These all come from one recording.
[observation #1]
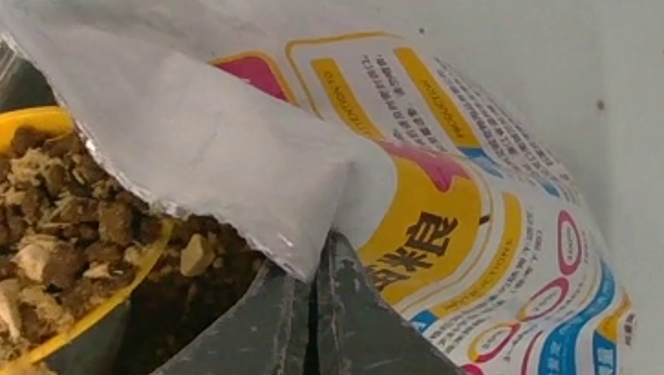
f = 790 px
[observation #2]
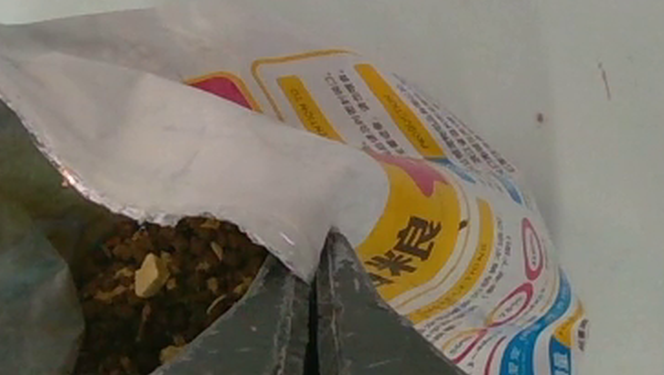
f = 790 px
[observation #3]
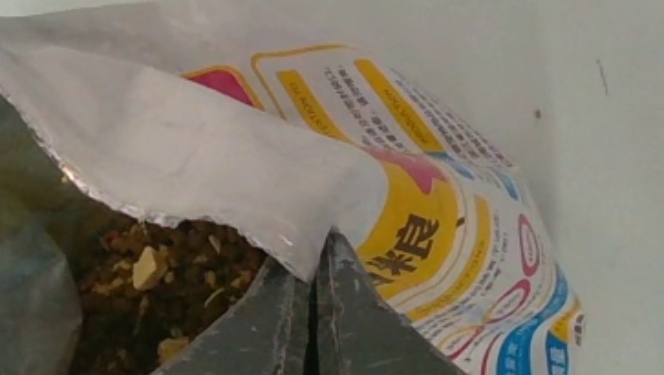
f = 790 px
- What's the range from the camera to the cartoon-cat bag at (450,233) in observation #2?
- 19.0 cm
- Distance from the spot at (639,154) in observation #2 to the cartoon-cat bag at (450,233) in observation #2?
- 29.6 cm
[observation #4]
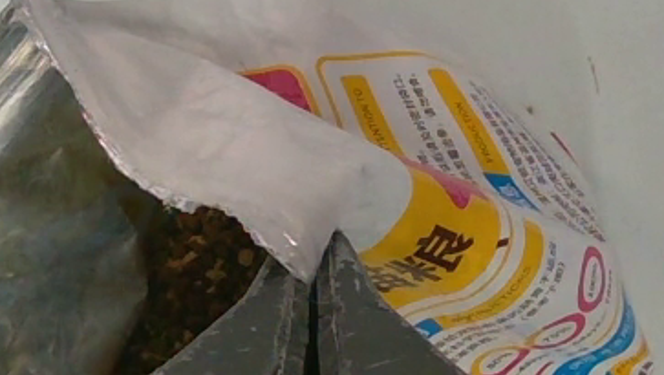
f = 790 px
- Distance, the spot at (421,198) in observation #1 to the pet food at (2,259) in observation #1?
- 9.4 cm
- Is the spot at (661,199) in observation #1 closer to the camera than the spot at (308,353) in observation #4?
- No
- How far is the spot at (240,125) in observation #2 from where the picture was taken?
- 16.2 cm
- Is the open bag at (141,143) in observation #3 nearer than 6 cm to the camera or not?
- No
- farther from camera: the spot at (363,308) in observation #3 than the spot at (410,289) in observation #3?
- No
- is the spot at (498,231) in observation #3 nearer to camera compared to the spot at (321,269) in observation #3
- No
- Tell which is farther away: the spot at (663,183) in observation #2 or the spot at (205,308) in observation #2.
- The spot at (663,183) in observation #2
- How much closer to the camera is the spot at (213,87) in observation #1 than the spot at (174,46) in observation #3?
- 6.1 cm
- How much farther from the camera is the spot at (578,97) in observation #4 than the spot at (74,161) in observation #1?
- 29.0 cm
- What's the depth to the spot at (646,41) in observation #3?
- 47.6 cm
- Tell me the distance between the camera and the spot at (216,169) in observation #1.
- 13.6 cm
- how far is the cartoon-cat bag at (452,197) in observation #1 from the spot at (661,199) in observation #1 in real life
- 29.0 cm
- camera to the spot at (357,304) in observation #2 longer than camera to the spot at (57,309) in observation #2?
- No
